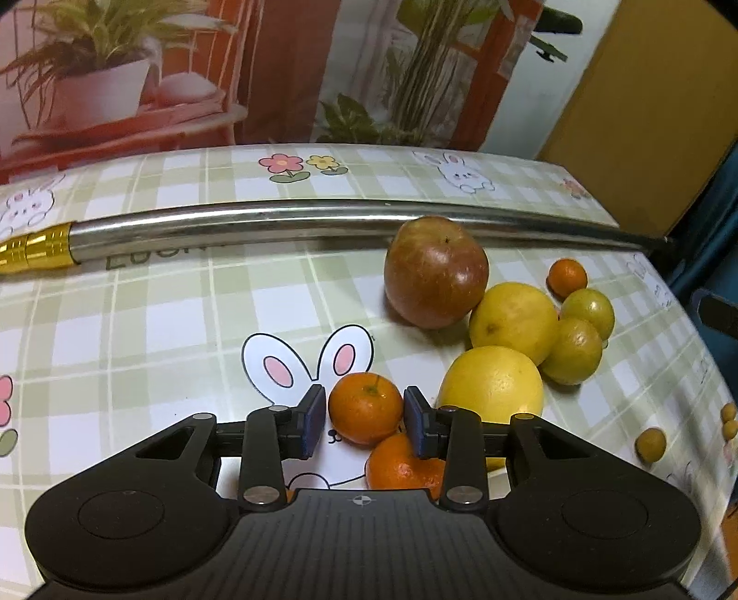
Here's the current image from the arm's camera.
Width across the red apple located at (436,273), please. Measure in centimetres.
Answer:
roughly 5.9 cm
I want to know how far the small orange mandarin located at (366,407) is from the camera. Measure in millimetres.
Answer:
roughly 142 mm
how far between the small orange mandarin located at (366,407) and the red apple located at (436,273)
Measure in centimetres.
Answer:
roughly 7.8 cm
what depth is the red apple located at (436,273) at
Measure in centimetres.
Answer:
roughly 17.5 cm
